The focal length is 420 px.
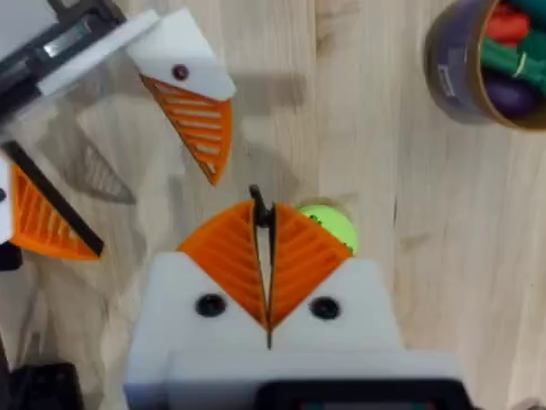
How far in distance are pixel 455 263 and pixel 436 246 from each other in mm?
39

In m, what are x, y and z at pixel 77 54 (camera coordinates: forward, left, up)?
(0.204, 0.098, 0.076)

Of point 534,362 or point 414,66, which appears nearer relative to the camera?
point 414,66

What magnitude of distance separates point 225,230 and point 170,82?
10.2 cm

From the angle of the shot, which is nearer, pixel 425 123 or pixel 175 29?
pixel 175 29

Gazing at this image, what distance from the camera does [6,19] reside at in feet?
0.583

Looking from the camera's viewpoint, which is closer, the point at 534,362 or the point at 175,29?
the point at 175,29

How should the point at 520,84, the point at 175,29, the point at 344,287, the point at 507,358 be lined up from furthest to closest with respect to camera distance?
the point at 507,358
the point at 520,84
the point at 175,29
the point at 344,287

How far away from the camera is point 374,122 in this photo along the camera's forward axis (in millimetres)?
452

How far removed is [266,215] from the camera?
0.186 meters

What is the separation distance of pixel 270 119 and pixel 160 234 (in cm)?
16.9

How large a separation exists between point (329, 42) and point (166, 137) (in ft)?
0.621

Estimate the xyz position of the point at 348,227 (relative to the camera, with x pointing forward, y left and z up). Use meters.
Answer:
(0.462, -0.083, -0.024)

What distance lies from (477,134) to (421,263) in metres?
0.164

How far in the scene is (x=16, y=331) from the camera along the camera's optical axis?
0.445 meters

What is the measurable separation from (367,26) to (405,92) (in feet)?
0.264

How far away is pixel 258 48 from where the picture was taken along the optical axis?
1.335 feet

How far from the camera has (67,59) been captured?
0.204m

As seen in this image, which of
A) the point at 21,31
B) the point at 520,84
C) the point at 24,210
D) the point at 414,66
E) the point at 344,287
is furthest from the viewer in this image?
the point at 414,66

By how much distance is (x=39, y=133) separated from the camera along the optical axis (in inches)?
15.47

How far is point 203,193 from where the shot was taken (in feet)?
1.440

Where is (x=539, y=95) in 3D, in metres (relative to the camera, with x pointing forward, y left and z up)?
(0.406, -0.255, 0.105)

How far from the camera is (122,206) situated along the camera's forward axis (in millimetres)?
428
